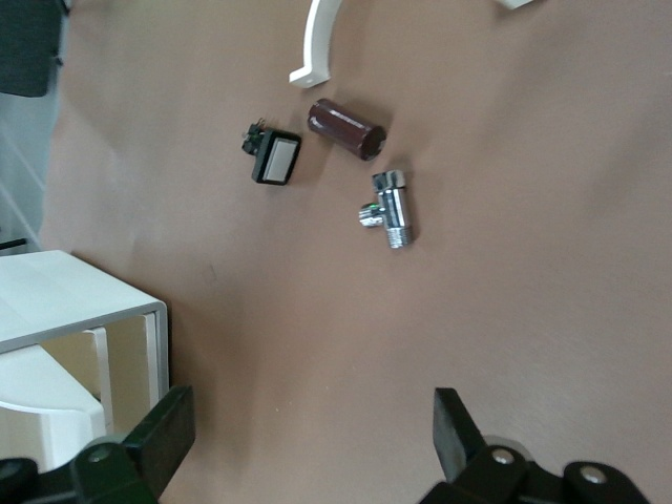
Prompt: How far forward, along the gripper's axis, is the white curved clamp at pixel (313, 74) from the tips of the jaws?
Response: 190 mm

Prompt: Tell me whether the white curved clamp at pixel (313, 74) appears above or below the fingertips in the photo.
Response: Above

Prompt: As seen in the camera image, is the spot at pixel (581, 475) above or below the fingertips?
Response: Below

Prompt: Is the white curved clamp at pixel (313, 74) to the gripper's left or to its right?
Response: Left

